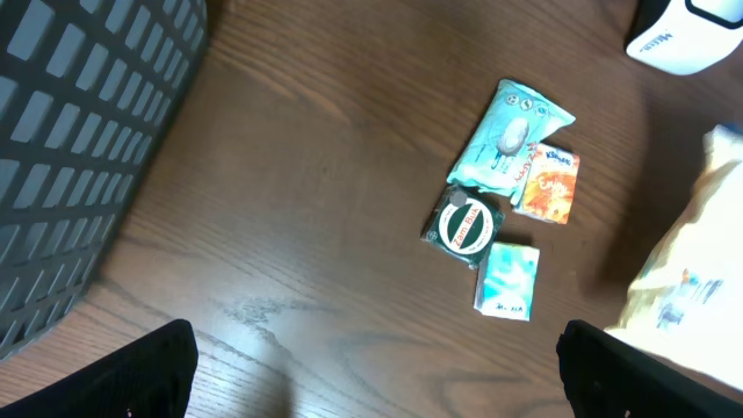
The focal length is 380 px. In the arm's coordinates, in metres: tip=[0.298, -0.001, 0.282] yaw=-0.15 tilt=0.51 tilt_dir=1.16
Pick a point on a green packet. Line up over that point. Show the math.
Green packet: at (462, 226)
Spot straight below the gripper: (332, 253)
Gap right in the image: about 0.128 m
Gap up in the image: about 0.028 m
Image right, in the arm's axes = (cos(yaw), sin(yaw)) = (cos(-0.15), sin(-0.15)) = (0.989, -0.149)
Image up, in the arm's axes = (-sin(yaw), cos(yaw)) = (0.149, 0.989)
Move = gap right * image right + gap up * image up = 0.128 * (0.989, -0.149) + 0.028 * (0.149, 0.989) = (0.131, 0.009) m
Target = tip + move = (0.298, -0.001) + (0.131, 0.009) = (0.429, 0.008) m
Distance to move = sqrt(0.131^2 + 0.009^2) = 0.131 m
Lined up before moving (within 0.02 m)? 0.131 >= 0.02, so no
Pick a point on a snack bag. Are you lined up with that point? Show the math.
Snack bag: at (546, 203)
Spot straight below the gripper: (332, 253)
Gap right in the image: about 0.214 m
Gap up in the image: about 0.053 m
Image right, in the arm's axes = (cos(yaw), sin(yaw)) = (cos(-0.15), sin(-0.15)) = (0.989, -0.149)
Image up, in the arm's axes = (-sin(yaw), cos(yaw)) = (0.149, 0.989)
Move = gap right * image right + gap up * image up = 0.214 * (0.989, -0.149) + 0.053 * (0.149, 0.989) = (0.220, 0.021) m
Target = tip + move = (0.298, -0.001) + (0.220, 0.021) = (0.518, 0.020) m
Distance to move = sqrt(0.220^2 + 0.021^2) = 0.221 m
Lined up (within 0.02 m)? 0.221 >= 0.02, so no
